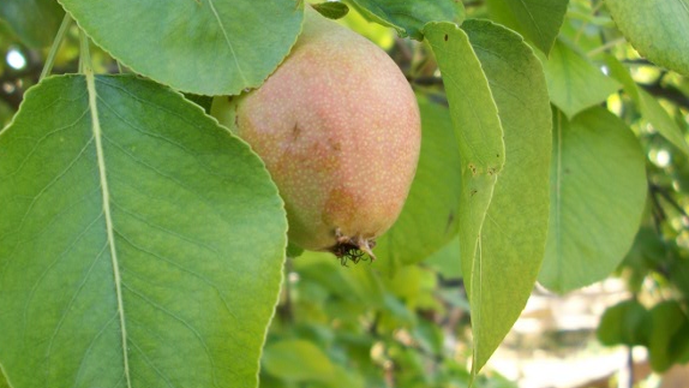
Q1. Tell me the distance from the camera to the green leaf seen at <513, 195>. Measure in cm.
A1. roughly 28.8 cm

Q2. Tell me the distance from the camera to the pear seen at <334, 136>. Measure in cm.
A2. roughly 27.1 cm

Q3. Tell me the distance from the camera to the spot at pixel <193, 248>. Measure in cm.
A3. roughly 25.8 cm

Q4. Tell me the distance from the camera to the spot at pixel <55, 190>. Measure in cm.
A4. roughly 26.3 cm

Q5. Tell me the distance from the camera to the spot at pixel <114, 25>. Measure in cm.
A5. roughly 26.8 cm

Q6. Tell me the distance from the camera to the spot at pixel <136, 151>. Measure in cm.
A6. roughly 27.1 cm

